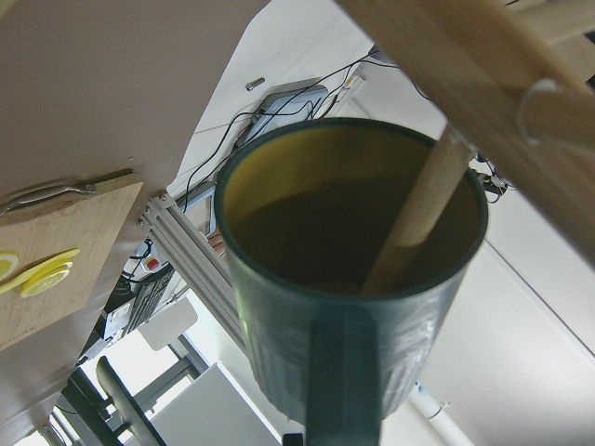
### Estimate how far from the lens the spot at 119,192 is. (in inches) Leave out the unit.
19.4

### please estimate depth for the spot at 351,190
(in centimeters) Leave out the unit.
16.4

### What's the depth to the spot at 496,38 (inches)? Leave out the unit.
3.8

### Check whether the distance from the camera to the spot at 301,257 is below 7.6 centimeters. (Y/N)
N

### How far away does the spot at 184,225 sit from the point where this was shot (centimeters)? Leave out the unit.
60.0

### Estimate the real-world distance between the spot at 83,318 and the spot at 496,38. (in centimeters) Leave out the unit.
87.6

